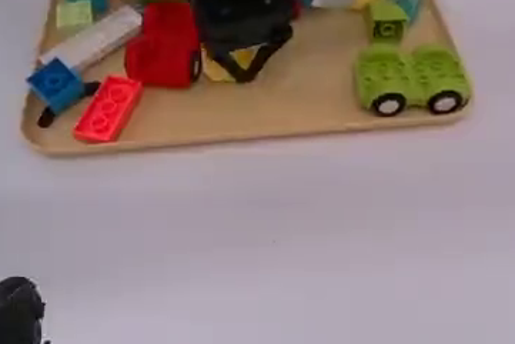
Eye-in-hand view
If this photo were mirrored top-to-bottom, would the green car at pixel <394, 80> appear on the left or right of the blue block at pixel <54, 83>?
Right.
Would it be false to say the red block at pixel <109, 112> is to the left of the green car from the camera's view?
No.
If the red block at pixel <109, 112> were slid sideways to the nearer side edge of the photo, which edge would it reach, left or right?
Left.
